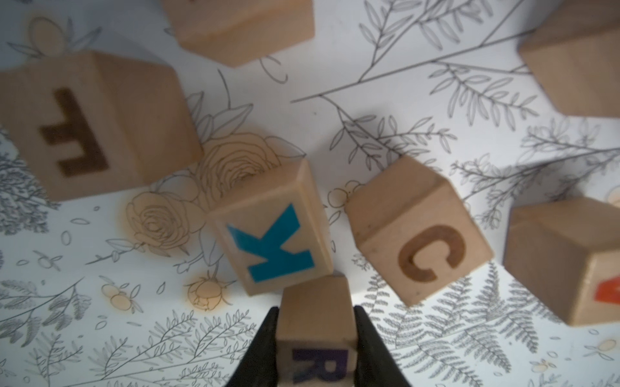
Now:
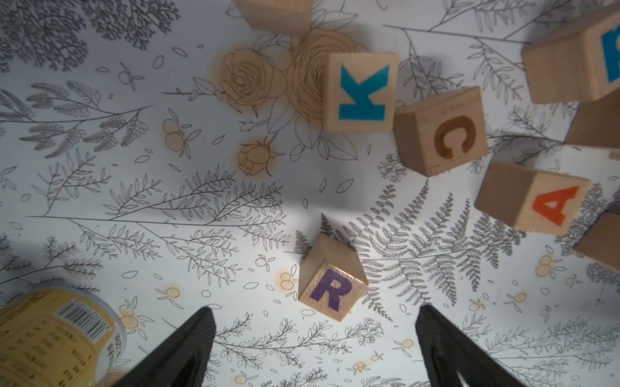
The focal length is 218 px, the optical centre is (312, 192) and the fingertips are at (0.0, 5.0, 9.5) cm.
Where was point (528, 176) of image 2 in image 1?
[578, 255]
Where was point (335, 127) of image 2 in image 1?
[256, 291]
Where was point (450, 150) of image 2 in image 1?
[430, 271]
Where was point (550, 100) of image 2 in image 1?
[590, 112]
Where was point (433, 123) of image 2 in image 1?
[388, 249]
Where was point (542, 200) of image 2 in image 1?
[609, 287]
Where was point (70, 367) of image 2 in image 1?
out of view
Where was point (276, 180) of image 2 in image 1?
[239, 306]
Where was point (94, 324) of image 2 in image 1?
out of view
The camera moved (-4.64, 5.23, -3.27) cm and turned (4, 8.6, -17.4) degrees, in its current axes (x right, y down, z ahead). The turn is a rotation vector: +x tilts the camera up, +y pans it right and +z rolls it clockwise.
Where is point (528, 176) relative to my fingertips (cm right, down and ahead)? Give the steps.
Match in image 1: (578, 255)
Lens distortion: small
Corrected for the turn = (578, 255) rotated by (-4, -8.6, 17.4) degrees = (488, 326)
Disparity in y = 326 - 176 = 150 px
Pixels from centre = 326 - 192 = 134 px
Depth = (focal length * move down - pixels from centre * move ahead) / disparity = (218 * 5.23 - 134 * (-3.27)) / 150 = (1140.14 - (-438.18)) / 150 = 1578.32 / 150 = 10.5 cm
Right of the camera = (x - centre x) * depth / focal length = (528 - 312) * 10.5 / 218 = 10.4 cm
Down from the camera = (y - centre y) * depth / focal length = (176 - 192) * 10.5 / 218 = -0.8 cm
From the fingertips = (right, down, depth) - fingertips = (10.4, -0.8, 10.5) - (0.0, 5.0, 9.5) = (10.4, -5.8, 1.0) cm
Between the fingers? no
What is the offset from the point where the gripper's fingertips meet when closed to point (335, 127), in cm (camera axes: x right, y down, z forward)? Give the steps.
Match in image 1: (256, 291)
Lens distortion: small
Corrected for the turn = (256, 291) rotated by (-4, -8.6, 17.4) degrees = (184, 288)
Disparity in y = 288 - 127 = 161 px
Pixels from centre = 288 - 192 = 96 px
Depth = (focal length * move down - pixels from centre * move ahead) / disparity = (218 * 5.23 - 96 * (-3.27)) / 161 = (1140.14 - (-313.92)) / 161 = 1454.06 / 161 = 9.0 cm
Right of the camera: about 1.0 cm
Down from the camera: about -2.5 cm
From the fingertips = (right, down, depth) - fingertips = (1.0, -2.5, 9.0) - (0.0, 5.0, 9.5) = (1.0, -7.5, -0.5) cm
Between the fingers? no
